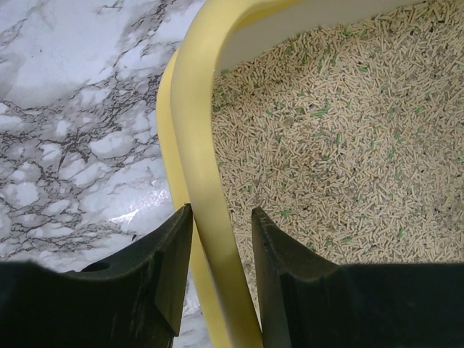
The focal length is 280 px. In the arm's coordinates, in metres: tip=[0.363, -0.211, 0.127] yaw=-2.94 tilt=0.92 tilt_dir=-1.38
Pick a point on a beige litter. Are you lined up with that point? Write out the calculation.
Beige litter: at (338, 127)
Going straight down, the gripper lands at: (221, 213)
Error right in the picture ~ 0.094 m
Error up in the picture ~ 0.065 m
Picture right, in the arm's axes = (cos(yaw), sin(yaw)) = (cos(-2.94), sin(-2.94)) = (-0.980, -0.200)
Picture up, in the arm's axes = (-sin(yaw), cos(yaw)) = (0.200, -0.980)
Move = error right * picture right + error up * picture up = 0.094 * (-0.980, -0.200) + 0.065 * (0.200, -0.980) = (-0.079, -0.083) m
Target = tip + move = (0.363, -0.211) + (-0.079, -0.083) = (0.284, -0.294) m
Distance to move = sqrt((-0.079)**2 + (-0.083)**2) = 0.115 m
Lined up (within 0.02 m)? 0.115 >= 0.02, so no
